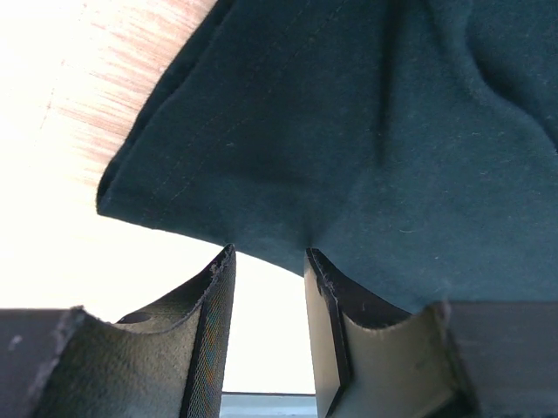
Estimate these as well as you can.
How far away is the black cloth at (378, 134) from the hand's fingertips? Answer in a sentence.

The straight-line distance between the gripper tips and the black cloth at (378, 134) is 2.6 in.

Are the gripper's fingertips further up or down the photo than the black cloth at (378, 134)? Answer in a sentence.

In the photo, the gripper's fingertips appear further down.

